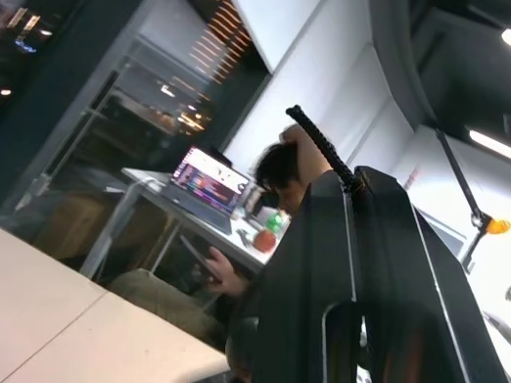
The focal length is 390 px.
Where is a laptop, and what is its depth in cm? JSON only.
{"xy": [206, 187], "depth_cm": 156.1}
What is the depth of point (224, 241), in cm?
130.2
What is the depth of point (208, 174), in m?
1.581
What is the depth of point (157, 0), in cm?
130.6
